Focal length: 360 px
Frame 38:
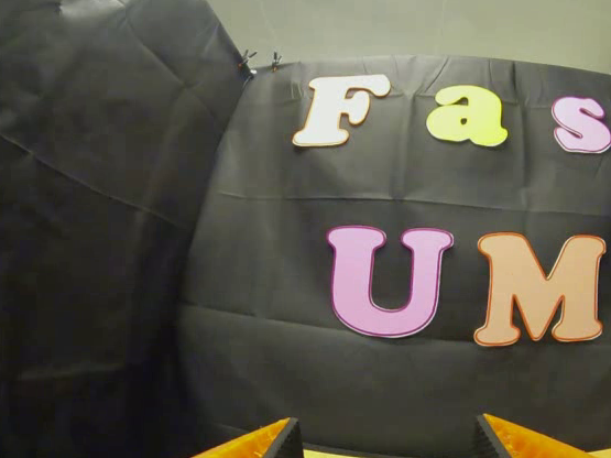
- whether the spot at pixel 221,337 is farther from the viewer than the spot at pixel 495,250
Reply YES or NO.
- YES
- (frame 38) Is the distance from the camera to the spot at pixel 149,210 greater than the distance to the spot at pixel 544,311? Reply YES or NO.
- YES
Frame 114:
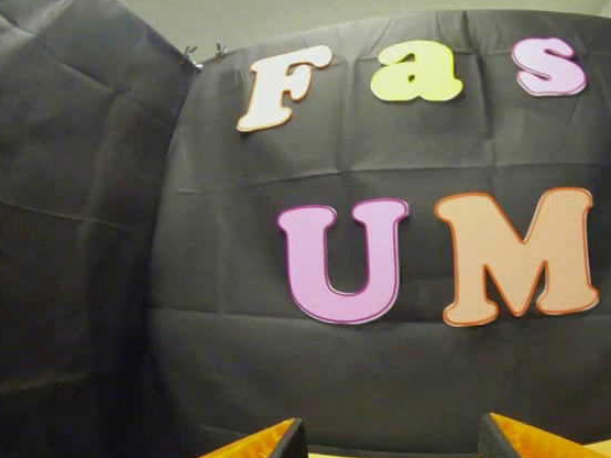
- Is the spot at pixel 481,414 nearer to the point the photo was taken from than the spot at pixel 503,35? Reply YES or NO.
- YES
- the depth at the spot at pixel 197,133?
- approximately 40.7 in
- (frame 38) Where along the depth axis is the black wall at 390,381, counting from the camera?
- approximately 27.4 in
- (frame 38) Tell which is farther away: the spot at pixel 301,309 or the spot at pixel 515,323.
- the spot at pixel 301,309
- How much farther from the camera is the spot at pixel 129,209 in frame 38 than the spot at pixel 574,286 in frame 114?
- 7.0 in
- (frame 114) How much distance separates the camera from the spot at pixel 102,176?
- approximately 29.4 in
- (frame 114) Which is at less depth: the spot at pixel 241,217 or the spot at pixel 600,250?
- the spot at pixel 600,250
